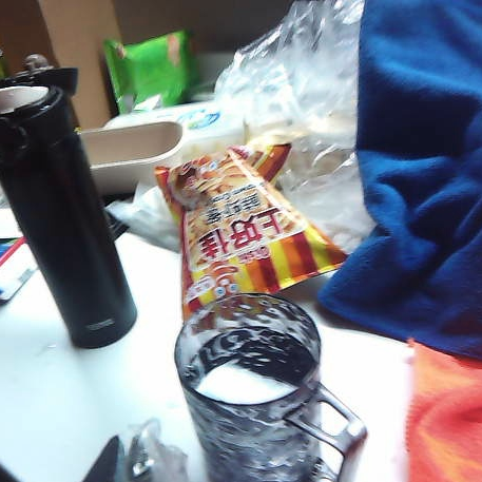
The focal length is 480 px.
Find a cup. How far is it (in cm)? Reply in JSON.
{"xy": [248, 347], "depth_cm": 29.3}
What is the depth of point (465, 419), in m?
0.268
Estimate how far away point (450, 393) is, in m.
0.272
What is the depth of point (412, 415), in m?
0.272
